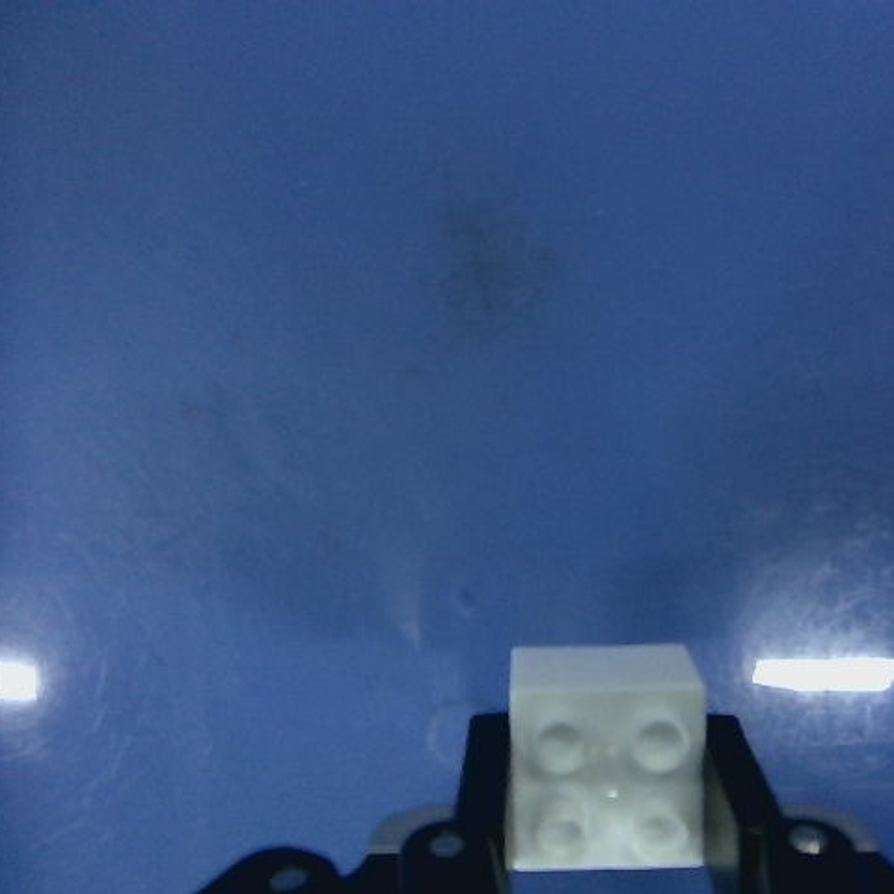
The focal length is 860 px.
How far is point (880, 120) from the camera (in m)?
0.165
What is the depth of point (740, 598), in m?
0.177
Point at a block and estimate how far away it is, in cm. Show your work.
Pixel: (608, 717)
Edges: (513, 757), (701, 757)
Size in the image = 701 - 513 = 188 px
True size: about 3.0 cm
Distance = focal length * true size / size in the image = 860 * 3.0 / 188 = 13.7 cm
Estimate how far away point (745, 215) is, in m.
0.168
